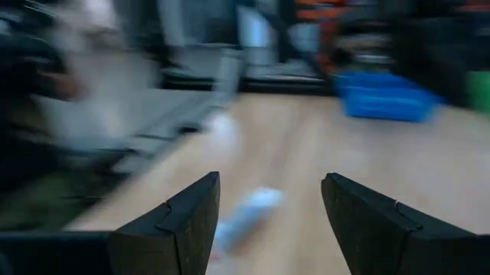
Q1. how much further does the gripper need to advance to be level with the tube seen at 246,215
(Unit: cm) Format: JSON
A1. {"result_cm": 9.8}

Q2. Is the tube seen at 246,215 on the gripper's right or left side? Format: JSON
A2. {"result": "left"}

